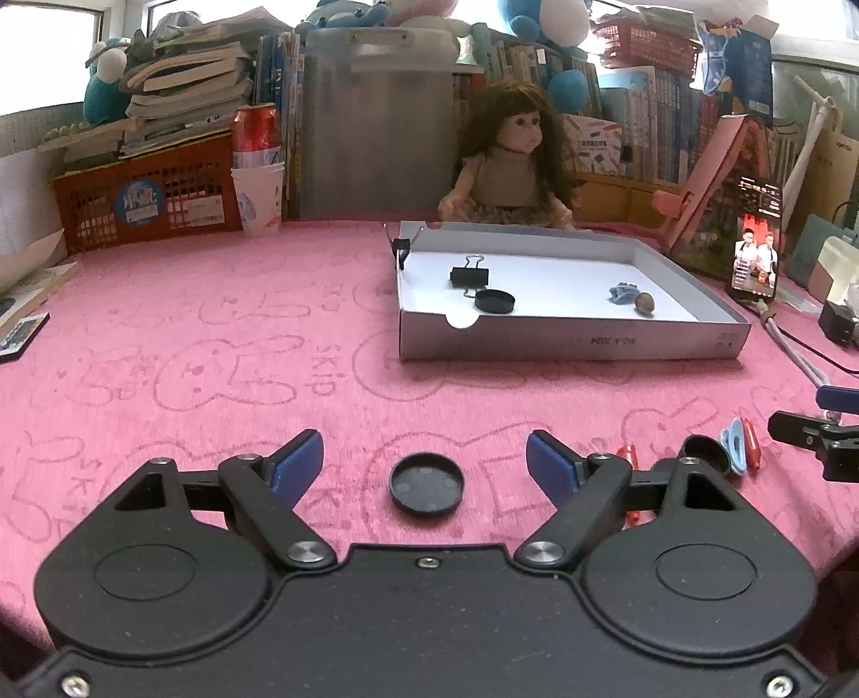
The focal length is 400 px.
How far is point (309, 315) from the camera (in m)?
0.31
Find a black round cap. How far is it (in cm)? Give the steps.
Position in the image: (426, 485)
Endpoints: (389, 485), (464, 485)
Span in the image = 464 - 389 = 75 px
True span ≈ 3.4 cm
Distance = focal length × true span / span in the image = 400 × 3.4 / 75 = 18.1 cm
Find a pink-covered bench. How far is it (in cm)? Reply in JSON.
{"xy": [161, 322], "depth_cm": 29.3}
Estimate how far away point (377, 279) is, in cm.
37.9
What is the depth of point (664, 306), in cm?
36.5
